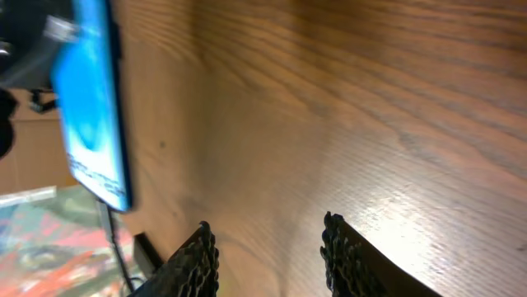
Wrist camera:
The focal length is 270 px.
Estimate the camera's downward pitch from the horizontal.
Around 45 deg.
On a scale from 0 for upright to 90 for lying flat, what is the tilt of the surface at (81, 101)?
Around 79 deg.
